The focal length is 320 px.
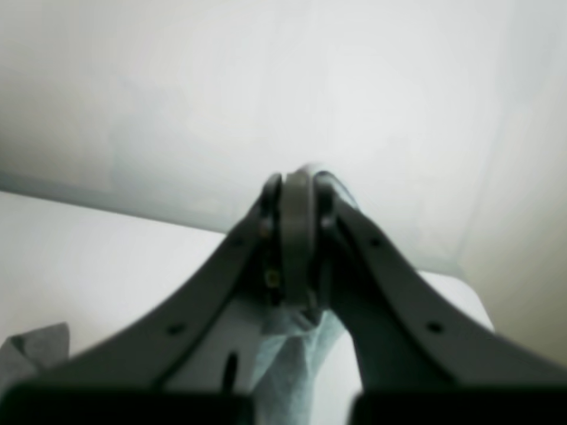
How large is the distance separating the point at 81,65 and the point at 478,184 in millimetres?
773

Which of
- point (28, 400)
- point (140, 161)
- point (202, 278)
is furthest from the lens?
point (140, 161)

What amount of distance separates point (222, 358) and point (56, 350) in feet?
1.54

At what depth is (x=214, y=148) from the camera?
0.65m

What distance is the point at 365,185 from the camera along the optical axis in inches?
25.61

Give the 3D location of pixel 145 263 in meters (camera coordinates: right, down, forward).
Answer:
(-0.225, 0.084, 0.551)

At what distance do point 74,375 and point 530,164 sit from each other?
2.422 ft

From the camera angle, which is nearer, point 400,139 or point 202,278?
point 202,278

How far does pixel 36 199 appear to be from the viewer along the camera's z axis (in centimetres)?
62.2

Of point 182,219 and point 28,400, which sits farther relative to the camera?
point 182,219

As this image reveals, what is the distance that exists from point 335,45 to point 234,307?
544 mm

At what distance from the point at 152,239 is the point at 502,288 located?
2.640 feet

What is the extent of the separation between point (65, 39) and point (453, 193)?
0.76m

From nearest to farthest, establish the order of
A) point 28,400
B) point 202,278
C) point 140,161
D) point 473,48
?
point 28,400
point 202,278
point 473,48
point 140,161

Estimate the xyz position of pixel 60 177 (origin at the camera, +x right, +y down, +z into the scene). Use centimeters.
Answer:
(-48.5, -7.7, 74.3)

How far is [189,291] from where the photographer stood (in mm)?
70

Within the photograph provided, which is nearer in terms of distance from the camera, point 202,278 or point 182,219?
point 202,278

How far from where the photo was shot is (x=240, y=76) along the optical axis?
0.57m

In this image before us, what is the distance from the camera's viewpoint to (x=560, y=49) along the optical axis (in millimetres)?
471

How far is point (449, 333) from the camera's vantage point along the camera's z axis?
55 millimetres

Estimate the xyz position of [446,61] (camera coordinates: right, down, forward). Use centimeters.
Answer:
(26.6, -24.6, 50.8)

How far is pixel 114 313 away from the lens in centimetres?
47.3

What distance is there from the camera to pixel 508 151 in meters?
0.57
